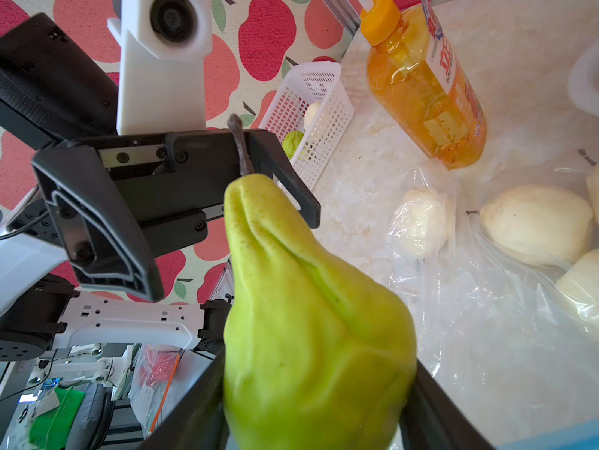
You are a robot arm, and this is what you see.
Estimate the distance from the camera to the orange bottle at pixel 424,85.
24.8 cm
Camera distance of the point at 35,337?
33.8 cm
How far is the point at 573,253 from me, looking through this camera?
19.5 cm
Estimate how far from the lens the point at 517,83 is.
31.9 cm
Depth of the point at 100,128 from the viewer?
16.9 cm
